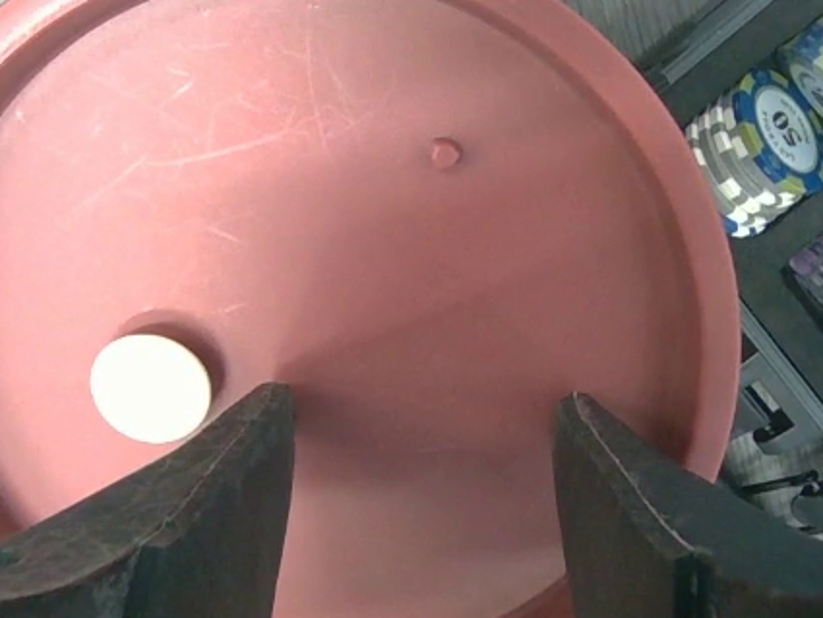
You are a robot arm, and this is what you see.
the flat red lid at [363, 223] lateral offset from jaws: left by 0.9 centimeters
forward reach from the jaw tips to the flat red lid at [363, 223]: 1.8 centimeters
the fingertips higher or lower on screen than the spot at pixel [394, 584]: higher
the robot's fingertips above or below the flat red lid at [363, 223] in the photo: below
